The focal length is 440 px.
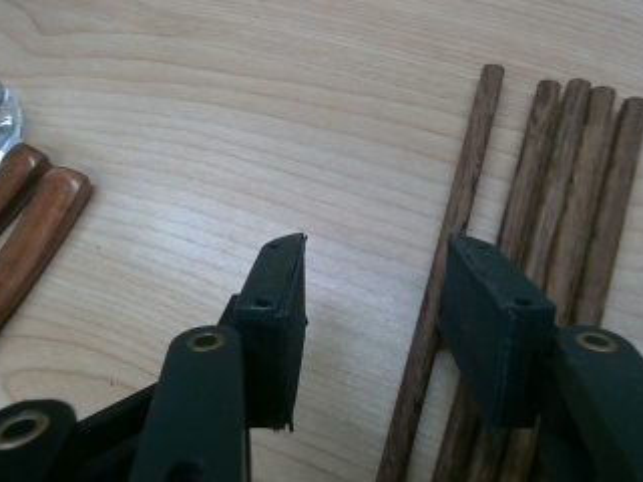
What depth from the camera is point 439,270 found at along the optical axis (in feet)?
0.389

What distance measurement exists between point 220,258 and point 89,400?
5.3 centimetres

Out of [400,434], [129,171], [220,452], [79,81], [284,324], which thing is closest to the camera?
[220,452]

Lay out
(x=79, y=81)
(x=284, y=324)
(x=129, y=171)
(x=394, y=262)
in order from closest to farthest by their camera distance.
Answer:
(x=284, y=324)
(x=394, y=262)
(x=129, y=171)
(x=79, y=81)

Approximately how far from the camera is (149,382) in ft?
0.402

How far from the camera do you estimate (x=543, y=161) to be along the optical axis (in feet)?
0.409

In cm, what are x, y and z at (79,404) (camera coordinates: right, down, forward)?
(-6.7, 4.5, 12.3)

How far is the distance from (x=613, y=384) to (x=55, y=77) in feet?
0.677

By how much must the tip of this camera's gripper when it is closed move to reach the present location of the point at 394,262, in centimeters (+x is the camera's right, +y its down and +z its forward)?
(0.8, 0.0, 1.3)

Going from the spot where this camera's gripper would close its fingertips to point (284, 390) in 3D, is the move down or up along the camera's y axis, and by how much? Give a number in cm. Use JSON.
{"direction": "down", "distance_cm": 1.9}

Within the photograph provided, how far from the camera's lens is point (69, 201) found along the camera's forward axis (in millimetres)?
144

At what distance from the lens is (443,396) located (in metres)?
0.108

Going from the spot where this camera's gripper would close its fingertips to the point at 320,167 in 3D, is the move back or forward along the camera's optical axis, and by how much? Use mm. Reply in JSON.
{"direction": "forward", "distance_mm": 29}

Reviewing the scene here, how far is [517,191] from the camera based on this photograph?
12.1 centimetres

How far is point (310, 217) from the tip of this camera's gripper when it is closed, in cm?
3.1

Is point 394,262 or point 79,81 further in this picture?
point 79,81

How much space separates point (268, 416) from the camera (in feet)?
0.248

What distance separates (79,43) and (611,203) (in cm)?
20.4

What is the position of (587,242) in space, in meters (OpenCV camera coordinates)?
(0.072, 0.000, 0.114)

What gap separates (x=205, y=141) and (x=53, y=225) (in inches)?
2.18

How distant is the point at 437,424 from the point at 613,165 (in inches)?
3.40

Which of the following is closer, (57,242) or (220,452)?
(220,452)

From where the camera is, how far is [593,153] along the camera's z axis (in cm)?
12.1

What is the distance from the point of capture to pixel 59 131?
165 millimetres

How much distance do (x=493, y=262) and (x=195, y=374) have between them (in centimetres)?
5.6

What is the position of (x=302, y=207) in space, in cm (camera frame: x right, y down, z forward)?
(-0.6, -1.0, 13.7)

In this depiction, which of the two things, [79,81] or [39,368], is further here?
[79,81]
